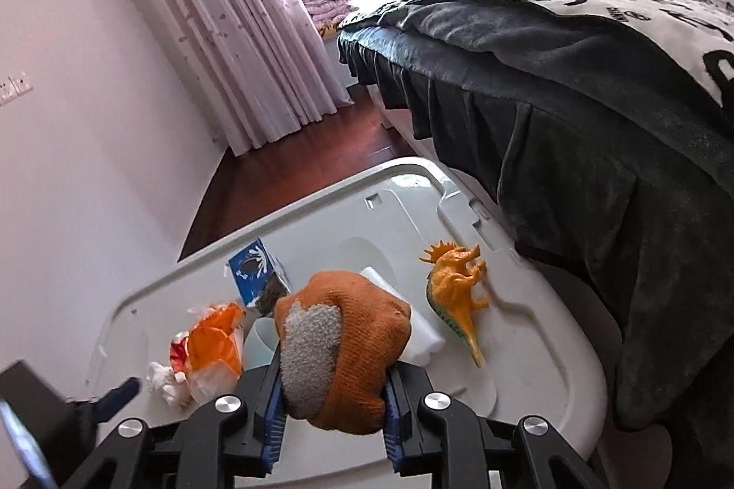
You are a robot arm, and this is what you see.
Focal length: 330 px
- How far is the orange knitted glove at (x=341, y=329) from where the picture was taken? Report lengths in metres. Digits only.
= 0.094
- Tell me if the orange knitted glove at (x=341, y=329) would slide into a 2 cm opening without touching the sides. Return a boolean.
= False
